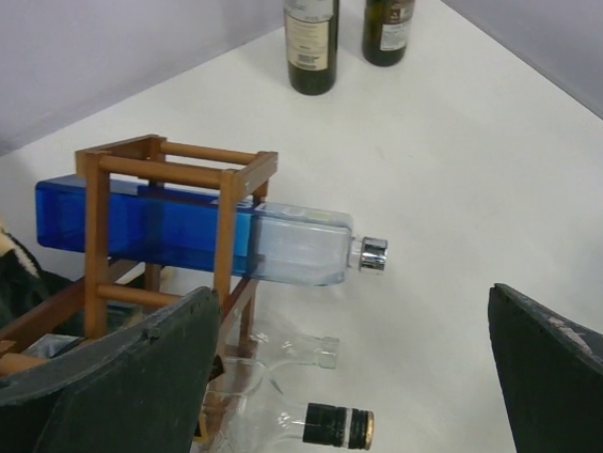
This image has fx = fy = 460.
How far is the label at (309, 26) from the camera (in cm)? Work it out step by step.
Physical size ≈ 5.8 cm
Opposite edges: (285, 25), (328, 27)
Size in the image = √((328 - 285)² + (27 - 25)²) = 43 px
Distance from the camera = focal length · physical size / size in the image = 460 · 5.8 / 43 = 62.0 cm
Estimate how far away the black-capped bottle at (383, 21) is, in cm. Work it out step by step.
Physical size ≈ 7.1 cm
Opposite edges: (364, 20), (410, 24)
Size in the image = √((410 - 364)² + (24 - 20)²) = 46 px
Distance from the camera = focal length · physical size / size in the image = 460 · 7.1 / 46 = 71.0 cm
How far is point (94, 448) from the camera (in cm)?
7.8
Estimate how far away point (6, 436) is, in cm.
5.9
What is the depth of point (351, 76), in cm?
73.9
